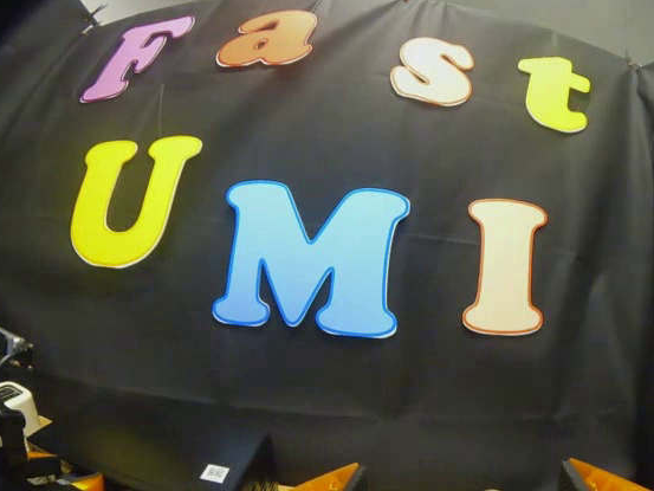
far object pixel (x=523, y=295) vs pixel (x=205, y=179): pixel (x=205, y=179)
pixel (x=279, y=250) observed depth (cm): 65
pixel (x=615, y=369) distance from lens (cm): 53
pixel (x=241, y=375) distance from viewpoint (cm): 63
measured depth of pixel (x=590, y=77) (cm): 70
